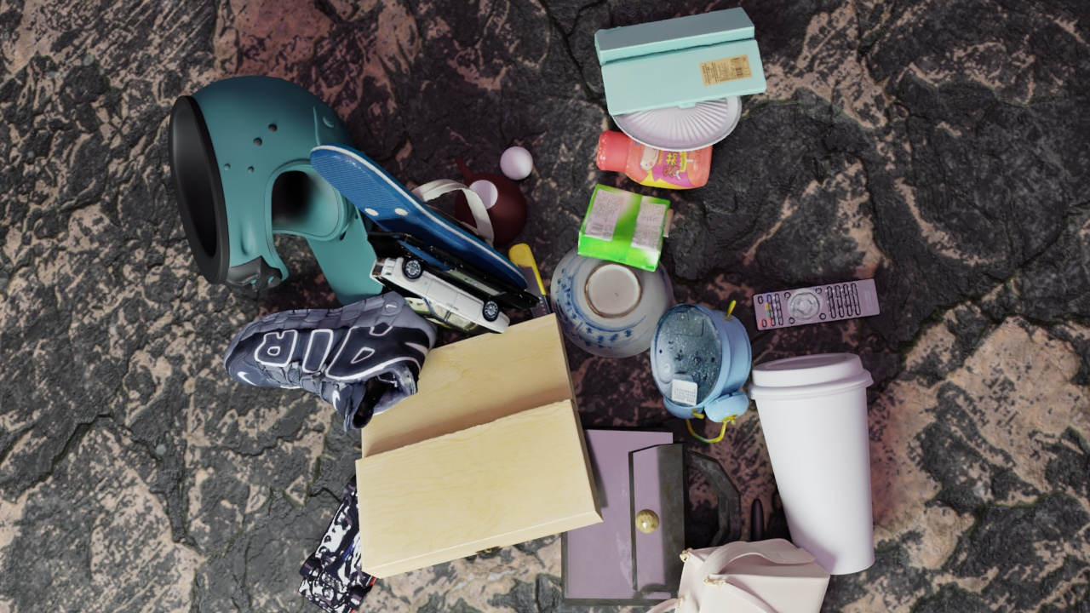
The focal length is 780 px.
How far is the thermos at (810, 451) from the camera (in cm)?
85.7
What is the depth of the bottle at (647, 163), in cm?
93.6
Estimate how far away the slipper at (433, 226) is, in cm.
85.9
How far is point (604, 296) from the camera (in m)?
0.890
